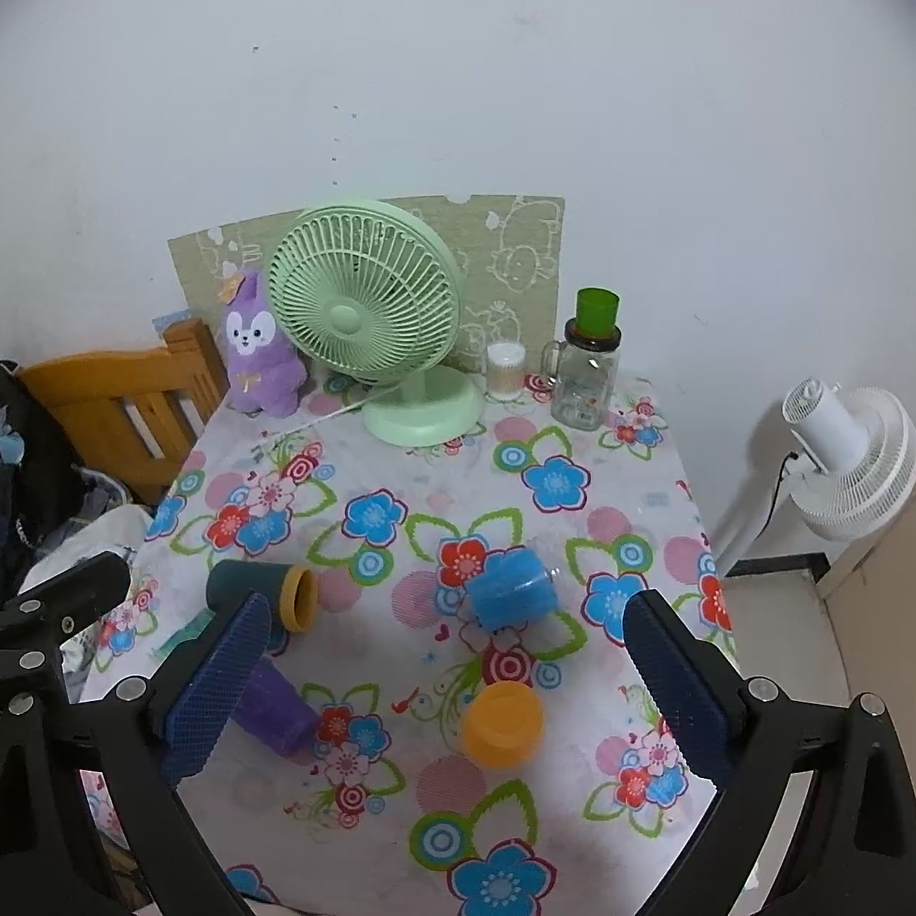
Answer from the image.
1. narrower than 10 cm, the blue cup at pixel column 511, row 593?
yes
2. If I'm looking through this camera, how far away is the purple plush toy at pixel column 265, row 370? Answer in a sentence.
The camera sees the purple plush toy at pixel column 265, row 370 at a depth of 61.1 cm.
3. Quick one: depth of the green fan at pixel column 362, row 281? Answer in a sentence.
Measured from the camera, the green fan at pixel column 362, row 281 is 38.6 cm away.
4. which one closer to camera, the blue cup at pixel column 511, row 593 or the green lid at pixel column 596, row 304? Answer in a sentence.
For the blue cup at pixel column 511, row 593 versus the green lid at pixel column 596, row 304, closer to the camera is the blue cup.
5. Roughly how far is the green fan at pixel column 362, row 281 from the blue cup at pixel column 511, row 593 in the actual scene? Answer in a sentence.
The straight-line distance between the green fan at pixel column 362, row 281 and the blue cup at pixel column 511, row 593 is 31.4 cm.
